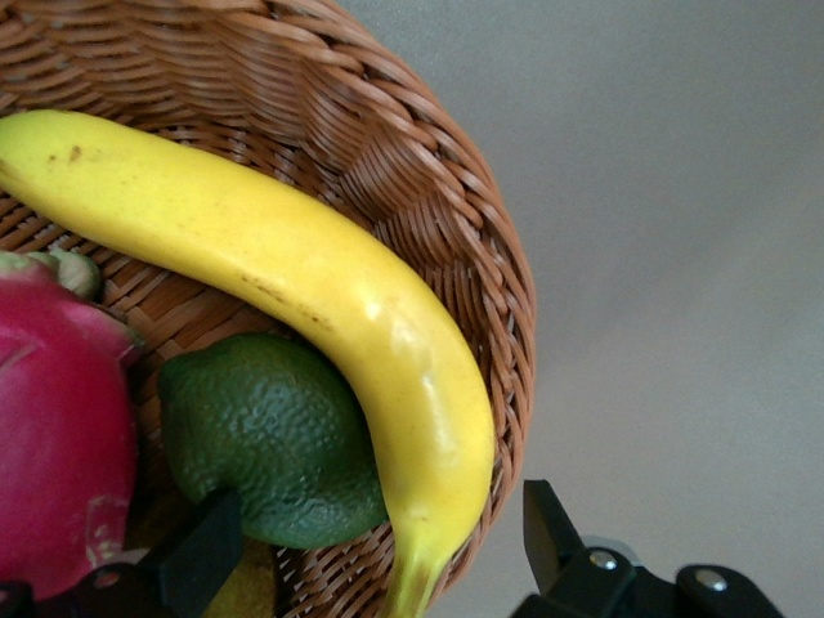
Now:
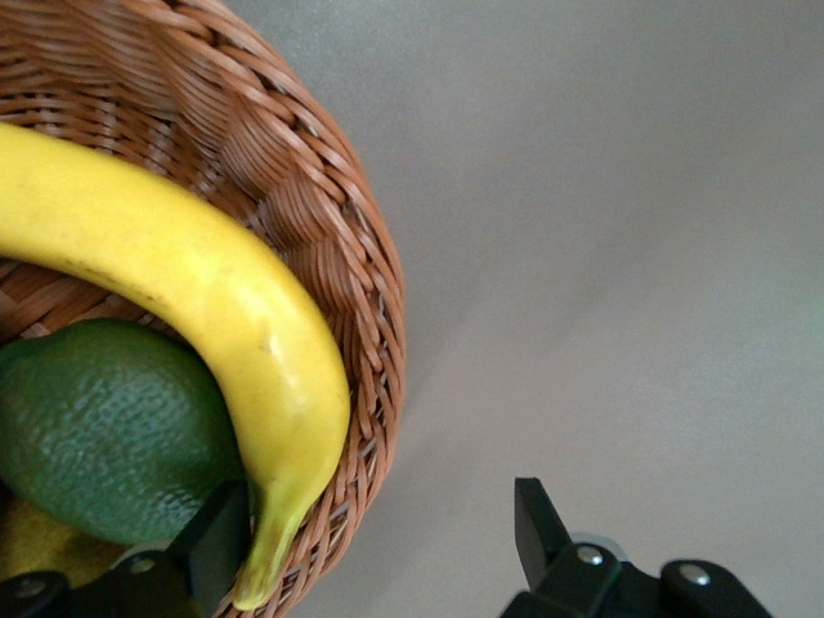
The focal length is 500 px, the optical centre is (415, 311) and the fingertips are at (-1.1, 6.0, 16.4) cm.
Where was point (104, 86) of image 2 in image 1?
[239, 117]
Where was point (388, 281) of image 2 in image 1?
[520, 300]
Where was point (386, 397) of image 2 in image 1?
[514, 416]
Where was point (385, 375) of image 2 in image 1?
[513, 393]
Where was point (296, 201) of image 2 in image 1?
[426, 224]
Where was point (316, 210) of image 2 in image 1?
[450, 234]
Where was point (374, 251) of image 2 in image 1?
[507, 272]
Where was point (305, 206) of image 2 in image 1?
[437, 230]
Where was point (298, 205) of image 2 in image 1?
[427, 228]
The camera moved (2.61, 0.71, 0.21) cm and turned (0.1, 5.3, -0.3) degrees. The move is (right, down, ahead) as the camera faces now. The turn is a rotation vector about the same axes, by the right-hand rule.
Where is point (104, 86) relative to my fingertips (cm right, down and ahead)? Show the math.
Match in image 1: (239, 117)
Lens distortion: small
Corrected for the turn = (239, 117) rotated by (-0.1, -5.3, 0.3) degrees = (186, 110)
Parallax in x = 186 - 104 = 82 px
Pixels from centre = 186 - 415 = -229 px
Depth = (focal length · move right - pixels from centre · move ahead) / parallax = (500 · 2.61 - (-229) · 0.21) / 82 = (1305 - (-48.09)) / 82 = 1353.09 / 82 = 16.5 cm
Right of the camera ≈ -10.4 cm
Down from the camera ≈ -7.5 cm
Offset = (right, down, depth) - fingertips = (-10.4, -7.5, 16.5) - (-1.1, 6.0, 16.4) = (-9.3, -13.5, 0.1) cm
Between the fingers? no
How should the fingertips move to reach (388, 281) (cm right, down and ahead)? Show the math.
Match in image 1: (520, 300)
Lens distortion: small
Corrected for the turn = (520, 300) rotated by (-0.1, -5.3, 0.3) degrees = (473, 301)
Parallax in x = 473 - 388 = 85 px
Pixels from centre = 473 - 415 = 58 px
Depth = (focal length · move right - pixels from centre · move ahead) / parallax = (500 · 2.61 - 58 · 0.21) / 85 = (1305 - 12.18) / 85 = 1292.82 / 85 = 15.2 cm
Right of the camera = (x - centre x) · depth / focal length = (388 - 415) · 15.2 / 500 = -0.8 cm
Down from the camera = (y - centre y) · depth / focal length = (281 - 311) · 15.2 / 500 = -0.9 cm
Offset = (right, down, depth) - fingertips = (-0.8, -0.9, 15.2) - (-1.1, 6.0, 16.4) = (0.3, -6.9, -1.2) cm
Between the fingers? no
